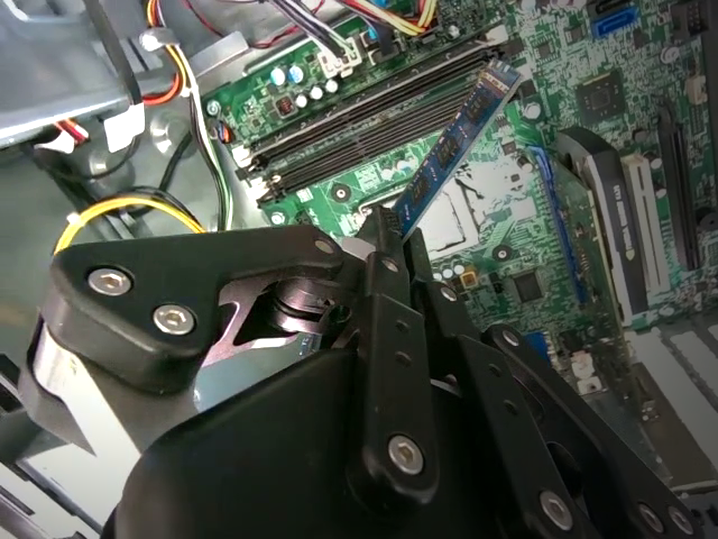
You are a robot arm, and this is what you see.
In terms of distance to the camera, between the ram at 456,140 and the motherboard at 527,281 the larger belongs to the motherboard.
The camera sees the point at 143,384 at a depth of 7.2 centimeters.
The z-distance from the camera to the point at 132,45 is 21.1 centimeters.
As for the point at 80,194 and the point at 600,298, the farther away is the point at 80,194.
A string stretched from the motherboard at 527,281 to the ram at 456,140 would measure 16.0 centimeters.
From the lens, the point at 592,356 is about 28.1 centimeters away.
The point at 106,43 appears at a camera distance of 17.4 centimeters.
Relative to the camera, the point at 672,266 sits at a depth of 26.9 centimeters.
